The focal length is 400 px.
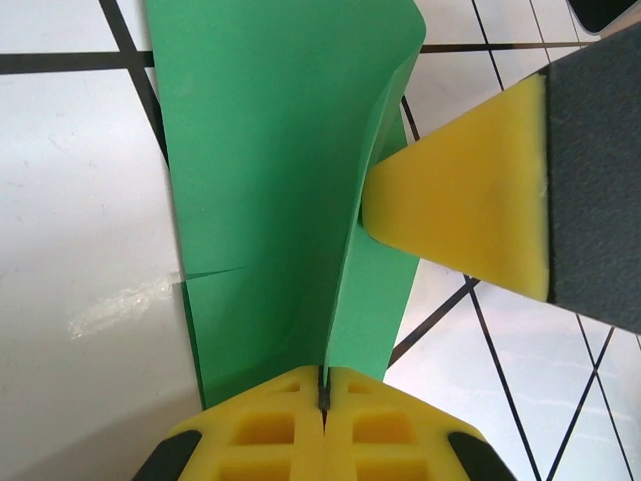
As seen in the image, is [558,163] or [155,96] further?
[155,96]

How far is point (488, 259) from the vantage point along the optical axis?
67mm

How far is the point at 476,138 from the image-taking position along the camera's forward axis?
6.8cm

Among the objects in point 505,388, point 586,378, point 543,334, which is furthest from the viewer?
point 586,378

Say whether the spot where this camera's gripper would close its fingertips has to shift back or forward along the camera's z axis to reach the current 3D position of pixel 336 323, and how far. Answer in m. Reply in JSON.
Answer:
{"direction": "forward", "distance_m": 0.021}

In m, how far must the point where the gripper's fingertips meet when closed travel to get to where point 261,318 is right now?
0.02

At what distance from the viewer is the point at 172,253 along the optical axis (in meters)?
0.09

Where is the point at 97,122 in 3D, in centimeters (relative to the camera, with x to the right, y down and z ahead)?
(-4.7, -2.5, 8.3)

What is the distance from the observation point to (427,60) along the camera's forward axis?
17.4 centimetres

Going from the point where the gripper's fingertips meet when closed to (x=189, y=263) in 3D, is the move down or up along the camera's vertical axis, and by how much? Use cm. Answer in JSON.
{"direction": "up", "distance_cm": 3.0}

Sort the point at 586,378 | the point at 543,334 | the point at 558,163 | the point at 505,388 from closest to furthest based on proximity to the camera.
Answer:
1. the point at 558,163
2. the point at 505,388
3. the point at 543,334
4. the point at 586,378

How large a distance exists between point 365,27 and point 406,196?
9.3cm

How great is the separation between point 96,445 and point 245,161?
0.07m

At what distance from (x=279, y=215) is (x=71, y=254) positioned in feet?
0.16

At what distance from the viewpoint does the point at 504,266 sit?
0.213ft

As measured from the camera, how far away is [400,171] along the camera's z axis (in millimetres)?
84

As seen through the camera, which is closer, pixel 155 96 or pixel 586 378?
pixel 155 96

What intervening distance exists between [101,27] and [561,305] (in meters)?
0.11

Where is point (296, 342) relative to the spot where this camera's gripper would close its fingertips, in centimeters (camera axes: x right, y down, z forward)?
(-0.7, -0.8, 1.2)

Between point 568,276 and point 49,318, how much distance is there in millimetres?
89

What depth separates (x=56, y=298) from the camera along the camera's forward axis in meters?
0.07

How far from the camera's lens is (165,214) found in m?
0.09

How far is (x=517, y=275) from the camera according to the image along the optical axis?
0.06 meters

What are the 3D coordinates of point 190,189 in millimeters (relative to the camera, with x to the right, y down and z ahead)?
(-30, -12, 93)

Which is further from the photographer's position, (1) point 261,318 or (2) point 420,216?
(1) point 261,318

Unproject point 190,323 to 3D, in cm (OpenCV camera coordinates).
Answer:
(-2.9, 1.8, 8.9)

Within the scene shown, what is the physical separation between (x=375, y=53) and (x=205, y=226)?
0.316 feet
